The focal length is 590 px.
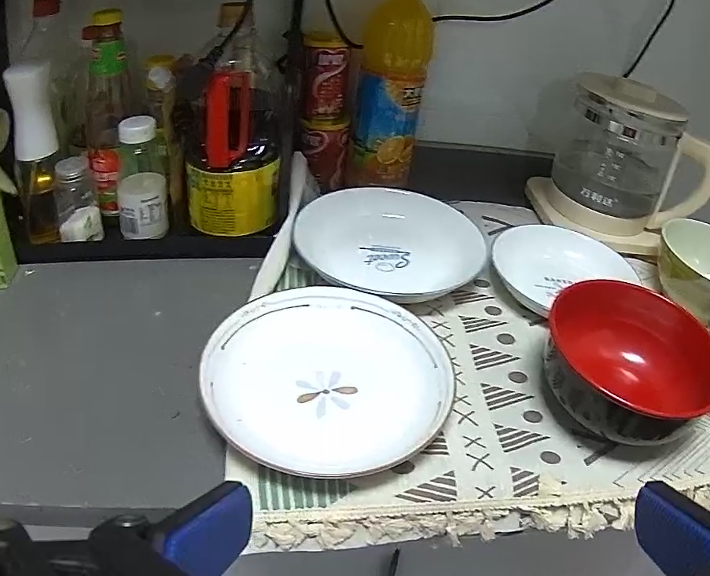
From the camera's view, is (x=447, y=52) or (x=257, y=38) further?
(x=447, y=52)

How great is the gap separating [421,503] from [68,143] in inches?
20.11

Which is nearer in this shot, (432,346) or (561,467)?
(561,467)

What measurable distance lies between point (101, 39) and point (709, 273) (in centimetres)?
76.1

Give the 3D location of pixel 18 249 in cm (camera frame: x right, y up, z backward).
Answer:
(-37.9, 5.1, -57.9)

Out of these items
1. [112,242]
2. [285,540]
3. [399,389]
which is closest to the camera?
[285,540]

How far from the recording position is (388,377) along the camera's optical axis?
1.590 feet

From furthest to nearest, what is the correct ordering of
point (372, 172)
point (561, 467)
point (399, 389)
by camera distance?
point (372, 172) > point (399, 389) > point (561, 467)

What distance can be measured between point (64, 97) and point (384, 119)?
0.376m

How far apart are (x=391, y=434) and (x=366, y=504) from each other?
0.203 ft

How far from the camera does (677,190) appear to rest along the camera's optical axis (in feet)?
2.918

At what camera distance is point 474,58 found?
726 mm

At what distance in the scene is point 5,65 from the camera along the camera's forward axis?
620 millimetres

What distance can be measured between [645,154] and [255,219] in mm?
451

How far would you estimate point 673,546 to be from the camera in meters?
0.101

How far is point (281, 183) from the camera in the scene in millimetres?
579

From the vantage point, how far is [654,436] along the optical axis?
1.335 feet

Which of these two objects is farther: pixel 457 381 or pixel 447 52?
pixel 447 52

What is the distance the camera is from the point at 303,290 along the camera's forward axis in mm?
530

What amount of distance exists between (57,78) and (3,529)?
25.11 inches

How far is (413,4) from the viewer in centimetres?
61.2

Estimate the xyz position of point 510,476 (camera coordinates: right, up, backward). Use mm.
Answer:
(117, -144, -419)

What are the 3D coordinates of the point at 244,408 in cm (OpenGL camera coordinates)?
(-8.8, -9.2, -44.5)
